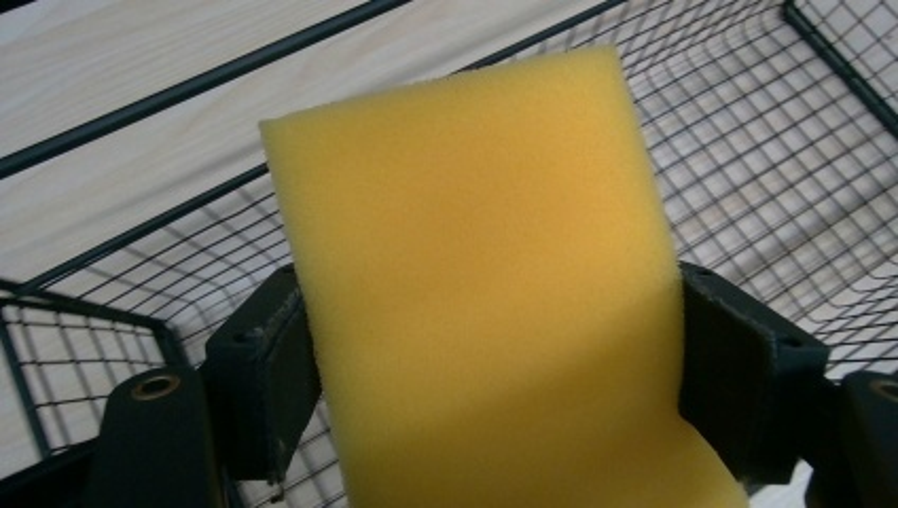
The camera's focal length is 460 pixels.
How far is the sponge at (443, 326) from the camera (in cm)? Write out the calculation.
Actual size ≈ 6.6 cm
Endpoints: (317, 356), (675, 272)
Apparent size = √((675 - 317)² + (356 - 272)²) = 368 px
Distance = focal length · actual size / apparent size = 460 · 6.6 / 368 = 8.2 cm
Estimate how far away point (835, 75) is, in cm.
24.6
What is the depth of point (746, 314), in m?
0.073
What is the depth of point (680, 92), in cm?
24.1
